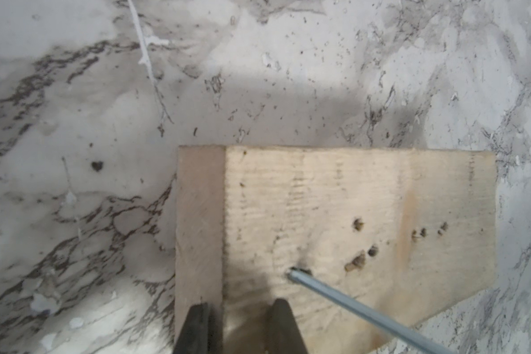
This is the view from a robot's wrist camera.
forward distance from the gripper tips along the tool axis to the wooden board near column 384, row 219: 27 millimeters
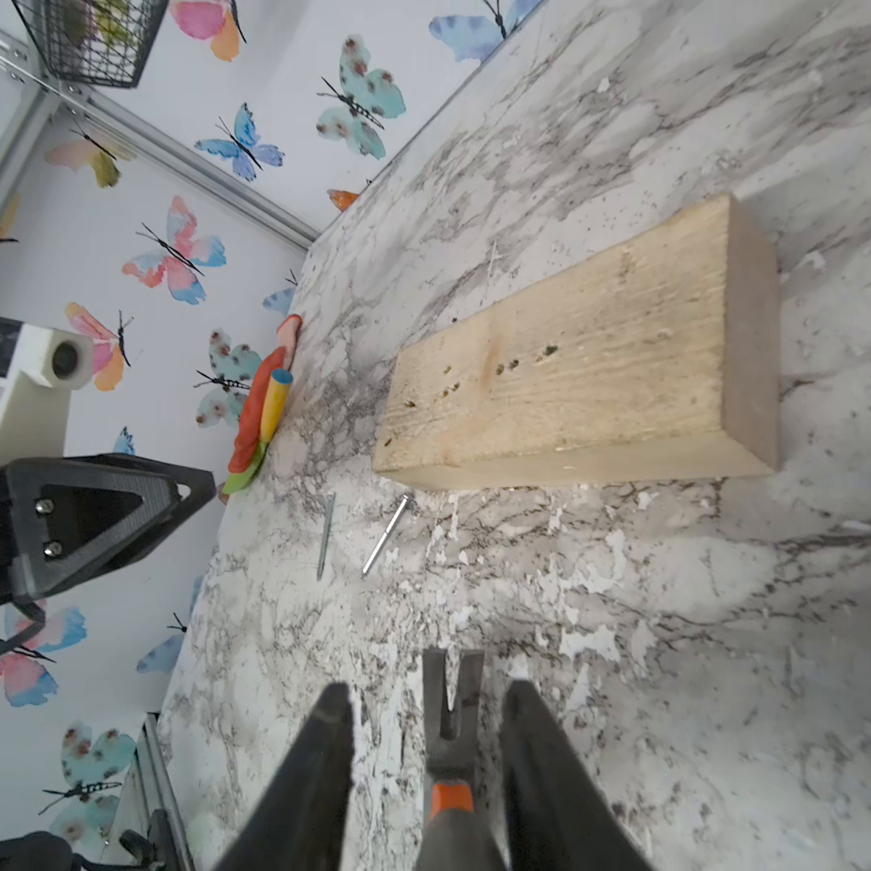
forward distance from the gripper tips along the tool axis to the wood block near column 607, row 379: 103 millimeters
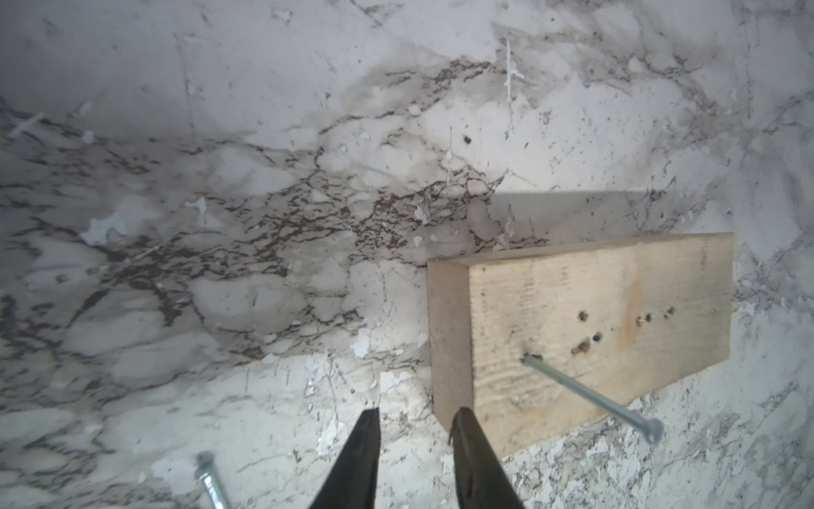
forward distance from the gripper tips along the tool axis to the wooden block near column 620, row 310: 54 millimeters
